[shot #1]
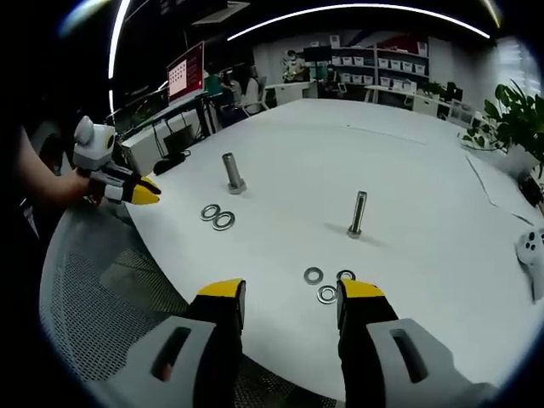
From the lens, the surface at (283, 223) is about 23.2 centimetres away.
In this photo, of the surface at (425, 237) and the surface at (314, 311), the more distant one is the surface at (425, 237).
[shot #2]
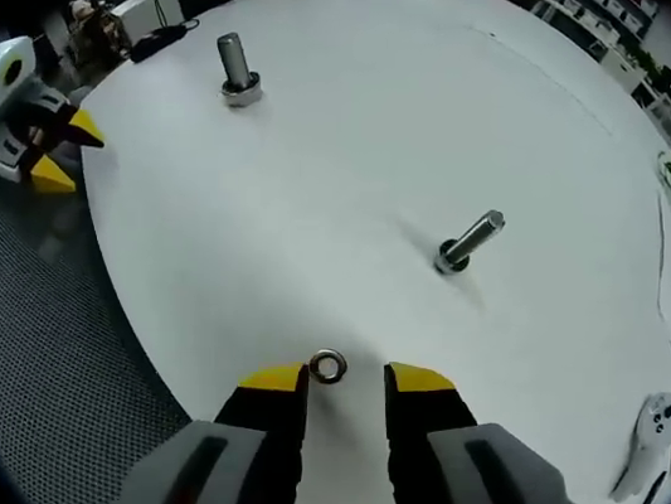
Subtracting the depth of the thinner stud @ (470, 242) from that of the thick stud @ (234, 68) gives 5.4 centimetres.
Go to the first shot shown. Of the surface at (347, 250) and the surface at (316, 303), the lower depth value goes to the surface at (316, 303).
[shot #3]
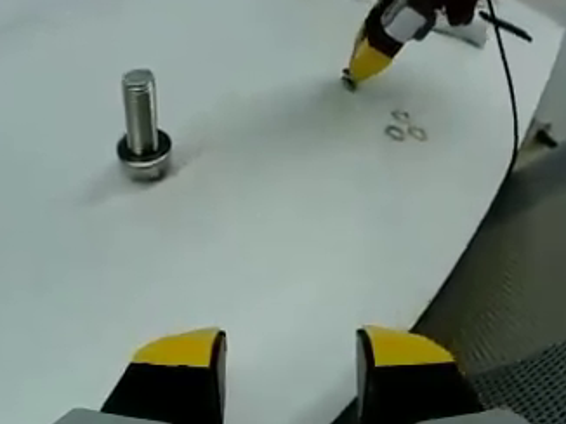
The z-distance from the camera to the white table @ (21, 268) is 16.8 centimetres.
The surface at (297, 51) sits 37.7 centimetres from the camera.
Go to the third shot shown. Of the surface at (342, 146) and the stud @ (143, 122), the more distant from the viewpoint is the surface at (342, 146).
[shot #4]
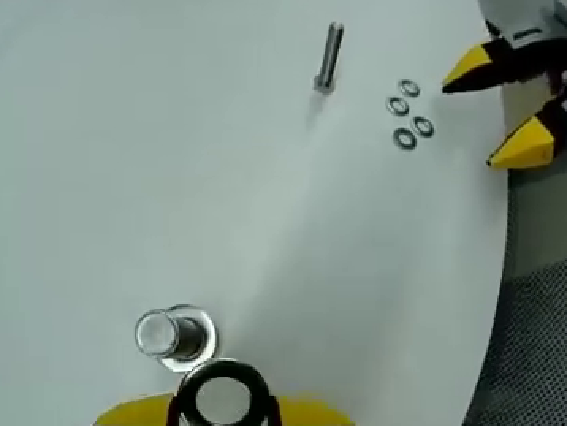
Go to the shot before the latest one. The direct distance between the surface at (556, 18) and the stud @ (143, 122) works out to 250.6 centimetres.
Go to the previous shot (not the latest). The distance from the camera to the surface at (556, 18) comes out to 157.1 centimetres.
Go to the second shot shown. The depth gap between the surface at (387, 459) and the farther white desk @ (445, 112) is 8.1 centimetres.
